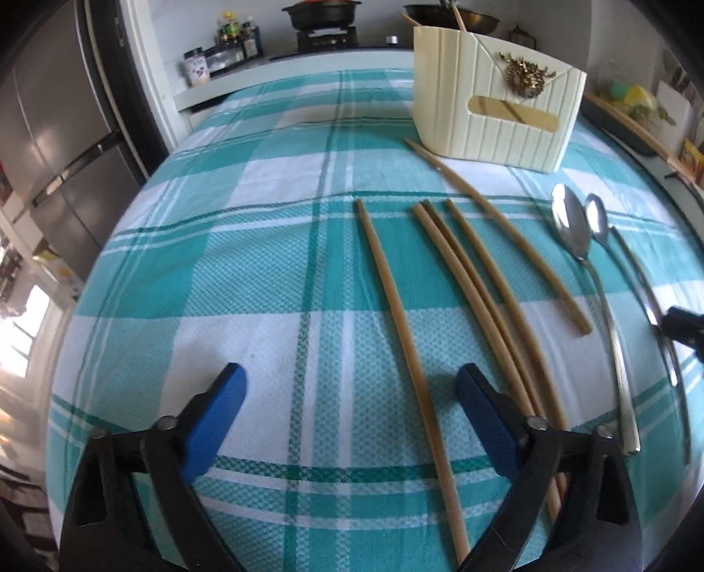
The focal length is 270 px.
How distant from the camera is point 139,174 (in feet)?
1.826

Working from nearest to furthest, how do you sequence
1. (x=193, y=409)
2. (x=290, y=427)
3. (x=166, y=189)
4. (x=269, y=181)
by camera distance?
(x=193, y=409) → (x=290, y=427) → (x=269, y=181) → (x=166, y=189)

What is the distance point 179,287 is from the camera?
0.514 feet

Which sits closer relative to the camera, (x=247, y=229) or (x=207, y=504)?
(x=207, y=504)

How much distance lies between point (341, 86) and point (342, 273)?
45.7cm

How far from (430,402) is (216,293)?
13.3cm

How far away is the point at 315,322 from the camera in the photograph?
5.32 inches

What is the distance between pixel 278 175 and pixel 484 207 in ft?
0.566

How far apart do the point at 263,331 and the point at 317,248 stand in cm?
6.1

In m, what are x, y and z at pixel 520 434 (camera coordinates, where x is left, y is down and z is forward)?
(-0.050, 0.042, 0.059)

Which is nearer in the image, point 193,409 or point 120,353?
point 193,409

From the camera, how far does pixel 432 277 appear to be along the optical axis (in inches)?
5.76

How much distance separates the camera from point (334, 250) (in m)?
0.162

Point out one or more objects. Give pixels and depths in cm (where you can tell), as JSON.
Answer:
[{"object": "cream utensil holder", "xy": [497, 101], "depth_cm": 16.3}, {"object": "teal checked tablecloth", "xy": [273, 246], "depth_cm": 16.8}, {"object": "pot", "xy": [320, 17]}, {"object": "fridge", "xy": [57, 145]}]

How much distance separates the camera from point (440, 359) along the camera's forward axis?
4.71 inches

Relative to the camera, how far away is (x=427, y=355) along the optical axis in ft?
0.398

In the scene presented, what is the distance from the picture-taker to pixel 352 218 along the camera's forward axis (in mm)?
178

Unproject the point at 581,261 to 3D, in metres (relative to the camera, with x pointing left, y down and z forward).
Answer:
(-0.168, -0.022, 0.144)
